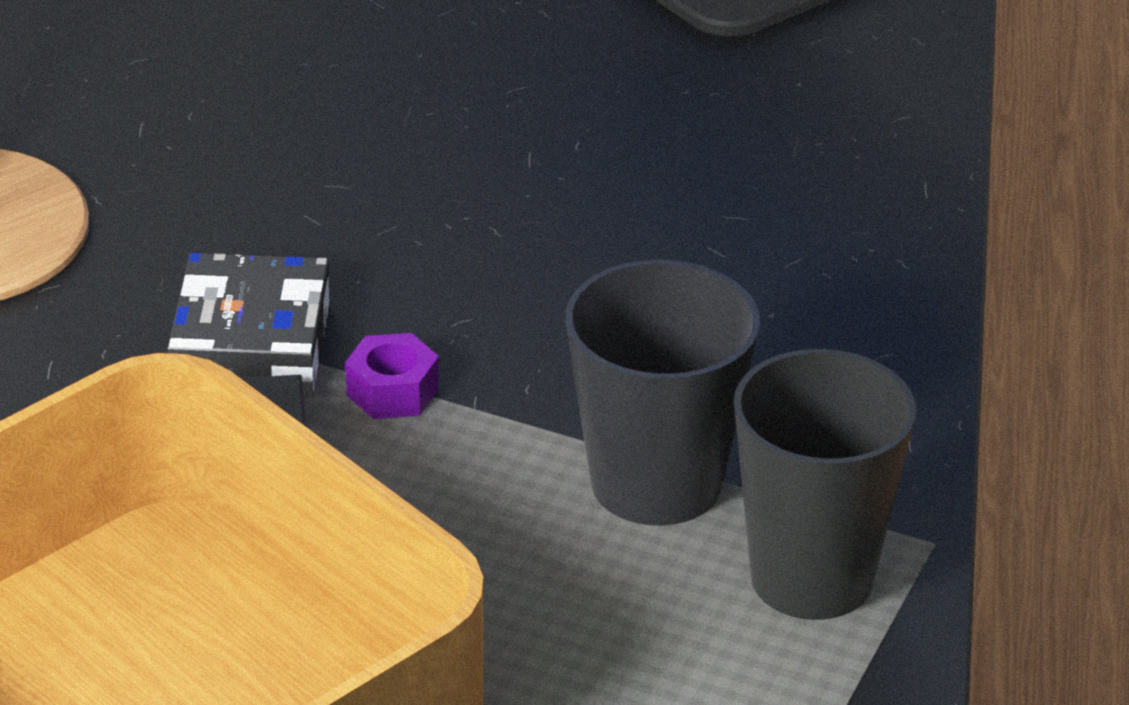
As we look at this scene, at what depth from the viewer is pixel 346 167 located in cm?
181.6

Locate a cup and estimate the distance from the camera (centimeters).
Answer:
(815,500), 149.1 centimeters

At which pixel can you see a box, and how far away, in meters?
[254,314], 1.670 meters

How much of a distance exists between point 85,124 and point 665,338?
0.40m

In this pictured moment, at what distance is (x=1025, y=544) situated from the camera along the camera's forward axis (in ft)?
8.79

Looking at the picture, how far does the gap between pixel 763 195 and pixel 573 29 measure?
0.18 metres

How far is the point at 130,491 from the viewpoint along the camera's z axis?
158.6cm

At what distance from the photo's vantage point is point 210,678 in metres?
1.51

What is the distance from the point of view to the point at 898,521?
159.9 cm

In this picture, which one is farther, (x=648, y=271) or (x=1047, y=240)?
(x=1047, y=240)

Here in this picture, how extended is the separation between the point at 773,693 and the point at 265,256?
36.6cm

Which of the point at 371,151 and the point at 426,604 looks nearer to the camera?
the point at 426,604

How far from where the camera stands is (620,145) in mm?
1835

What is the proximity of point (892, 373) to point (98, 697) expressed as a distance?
37.1cm

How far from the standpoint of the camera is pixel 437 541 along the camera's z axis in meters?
1.46

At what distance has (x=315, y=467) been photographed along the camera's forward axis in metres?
1.51

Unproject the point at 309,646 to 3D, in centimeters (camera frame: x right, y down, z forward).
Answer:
(-11.1, 12.8, 152.3)

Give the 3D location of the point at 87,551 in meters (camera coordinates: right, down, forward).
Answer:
(-0.215, 0.090, 1.571)

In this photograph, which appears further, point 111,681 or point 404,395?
point 404,395
